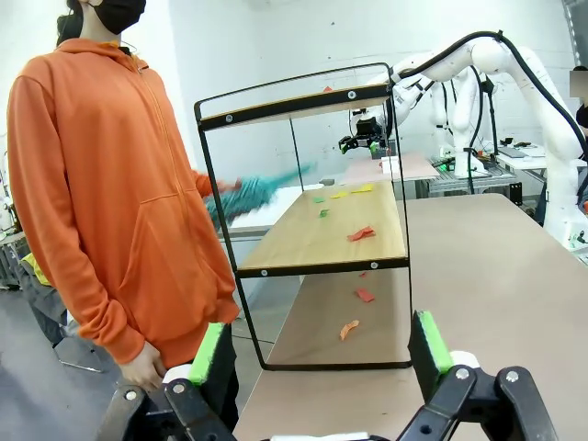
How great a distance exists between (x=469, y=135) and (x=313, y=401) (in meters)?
1.890

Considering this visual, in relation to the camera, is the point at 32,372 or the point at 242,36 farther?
the point at 242,36

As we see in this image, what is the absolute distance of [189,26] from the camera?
1.917 m

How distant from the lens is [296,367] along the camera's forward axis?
0.424 metres

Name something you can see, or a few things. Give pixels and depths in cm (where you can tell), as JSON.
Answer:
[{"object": "shelf", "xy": [321, 238], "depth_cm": 44.0}, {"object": "teal duster", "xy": [257, 193]}]

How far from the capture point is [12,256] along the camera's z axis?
3.009 metres

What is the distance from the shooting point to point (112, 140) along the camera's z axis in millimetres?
493

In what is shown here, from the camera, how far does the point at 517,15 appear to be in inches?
99.78

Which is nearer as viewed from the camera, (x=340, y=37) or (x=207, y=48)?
(x=207, y=48)

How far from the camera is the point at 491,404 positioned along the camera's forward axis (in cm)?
8.1

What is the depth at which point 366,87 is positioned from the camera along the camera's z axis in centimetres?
29.0

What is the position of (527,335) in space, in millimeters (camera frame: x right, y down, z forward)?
(332, 156, 374)

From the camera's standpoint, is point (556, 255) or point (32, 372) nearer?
point (556, 255)

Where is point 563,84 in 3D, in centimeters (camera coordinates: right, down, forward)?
(313.9, -165.4, 269.7)

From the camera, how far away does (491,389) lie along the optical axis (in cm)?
8.5

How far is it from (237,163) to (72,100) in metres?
2.176

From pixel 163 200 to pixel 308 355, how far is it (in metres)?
0.379

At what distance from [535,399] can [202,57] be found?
2.478 metres
